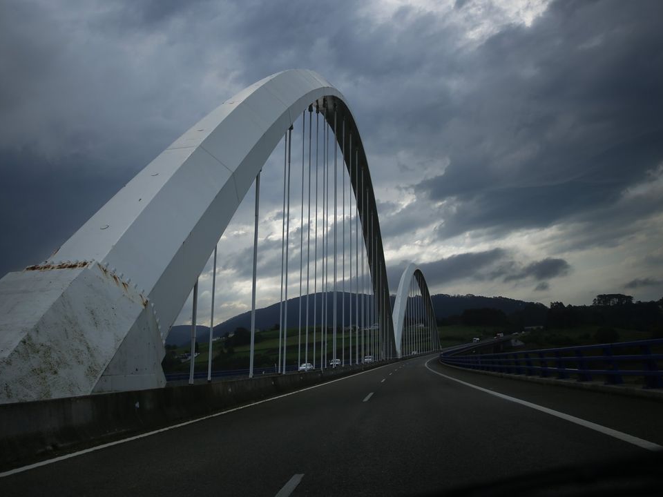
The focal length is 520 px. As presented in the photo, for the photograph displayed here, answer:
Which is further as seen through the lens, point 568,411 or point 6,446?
point 568,411

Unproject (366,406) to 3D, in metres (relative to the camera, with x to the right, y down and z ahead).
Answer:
(0.66, 3.04, 10.16)

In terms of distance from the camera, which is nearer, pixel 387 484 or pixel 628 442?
pixel 387 484

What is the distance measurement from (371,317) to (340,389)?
33391 mm

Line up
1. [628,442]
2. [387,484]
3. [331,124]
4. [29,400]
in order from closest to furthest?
[387,484] < [628,442] < [29,400] < [331,124]

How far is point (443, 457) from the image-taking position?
484 centimetres

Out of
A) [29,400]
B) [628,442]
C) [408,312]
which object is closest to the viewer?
[628,442]

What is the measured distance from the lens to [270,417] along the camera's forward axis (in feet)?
29.5

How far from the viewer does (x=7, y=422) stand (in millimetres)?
5255

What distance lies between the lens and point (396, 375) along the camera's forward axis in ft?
82.2

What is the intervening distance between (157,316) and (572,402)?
7.40m

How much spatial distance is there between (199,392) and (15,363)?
4264 mm

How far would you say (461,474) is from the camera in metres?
4.08

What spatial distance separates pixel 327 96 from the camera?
2295 cm

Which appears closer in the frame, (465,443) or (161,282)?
(465,443)

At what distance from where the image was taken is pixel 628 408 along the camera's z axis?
781 centimetres

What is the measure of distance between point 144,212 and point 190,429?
14.3 ft

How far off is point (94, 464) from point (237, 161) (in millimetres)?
9385

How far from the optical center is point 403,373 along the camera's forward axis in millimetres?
27042

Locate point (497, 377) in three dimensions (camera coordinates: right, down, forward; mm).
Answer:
(6116, 4792, 19938)

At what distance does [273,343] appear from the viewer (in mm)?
73290

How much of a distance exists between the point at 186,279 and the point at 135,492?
6966 mm

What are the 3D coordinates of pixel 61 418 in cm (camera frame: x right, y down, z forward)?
(-327, 207, 615)
